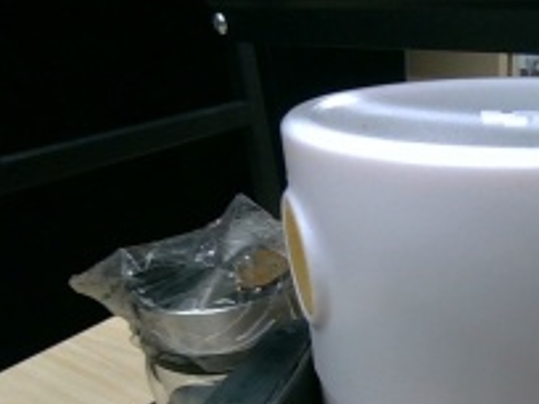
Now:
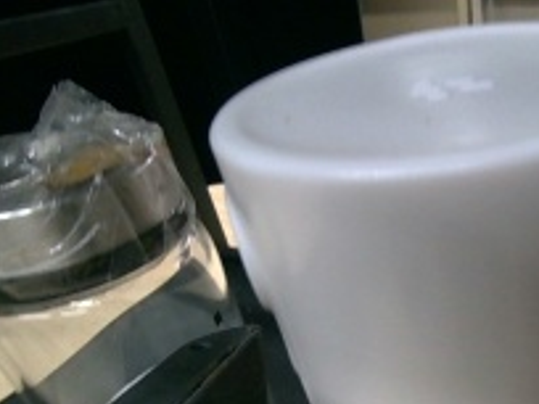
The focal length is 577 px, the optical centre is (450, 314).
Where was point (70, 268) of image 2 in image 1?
[247, 350]
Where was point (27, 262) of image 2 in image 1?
[218, 345]
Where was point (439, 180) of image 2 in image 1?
moved
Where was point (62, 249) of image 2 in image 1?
[245, 338]
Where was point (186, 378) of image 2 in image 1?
on the gripper
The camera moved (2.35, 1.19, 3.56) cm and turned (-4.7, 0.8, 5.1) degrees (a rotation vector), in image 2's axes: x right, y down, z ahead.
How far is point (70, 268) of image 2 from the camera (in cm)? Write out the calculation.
In image 1: (247, 350)
Lens distortion: small
With the camera's turn undone = (247, 350) rotated by (4.7, -0.8, -5.1) degrees = (240, 321)
Disparity in x = 240 − 70 = 170 px
Pixels from centre = 240 − 450 = -210 px
Depth = (focal length × move right − pixels from centre × move ahead) ÷ disparity = (577 × 2.35 − (-210) × 3.56) ÷ 170 = (1355.95 − (-747.6)) ÷ 170 = 2103.55 ÷ 170 = 12.4 cm
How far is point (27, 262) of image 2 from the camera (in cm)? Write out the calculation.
In image 1: (218, 345)
Lens distortion: small
With the camera's turn undone = (218, 345) rotated by (4.7, -0.8, -5.1) degrees = (211, 319)
Disparity in x = 211 − 27 = 184 px
Pixels from centre = 211 − 450 = -239 px
Depth = (focal length × move right − pixels from centre × move ahead) ÷ disparity = (577 × 2.35 − (-239) × 3.56) ÷ 184 = (1355.95 − (-850.84)) ÷ 184 = 2206.79 ÷ 184 = 12.0 cm
